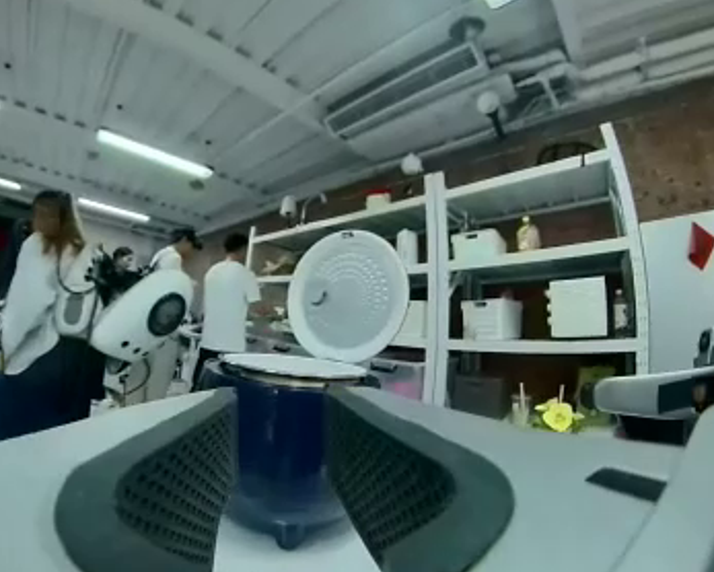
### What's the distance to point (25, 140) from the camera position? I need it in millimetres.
2209 millimetres

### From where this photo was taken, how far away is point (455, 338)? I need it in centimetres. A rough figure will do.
228 centimetres

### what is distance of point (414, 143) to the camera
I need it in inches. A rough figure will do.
96 inches

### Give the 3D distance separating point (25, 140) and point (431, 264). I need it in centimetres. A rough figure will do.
481 centimetres

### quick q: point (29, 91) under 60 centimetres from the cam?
No

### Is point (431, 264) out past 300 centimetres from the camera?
No

